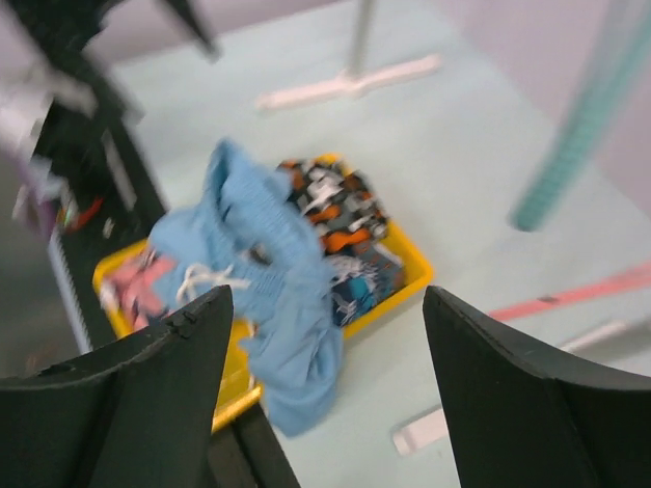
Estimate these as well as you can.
How far back from the lens is pixel (429, 423)?
(a) 236 millimeters (b) 489 millimeters
Answer: b
Which one is deeper in the image, pixel (15, 100) or pixel (457, 110)?
(a) pixel (457, 110) (b) pixel (15, 100)
Answer: a
Depth-wise, pixel (7, 280) or pixel (73, 42): which comes first?
(a) pixel (7, 280) (b) pixel (73, 42)
Answer: b
Camera distance of pixel (603, 44)?
(a) 635 millimeters (b) 1328 millimeters
Answer: a
how far apart pixel (603, 44) and pixel (429, 423)
(a) 1385 millimeters (b) 2993 millimeters (c) 641 millimeters (d) 6467 millimeters
Answer: c
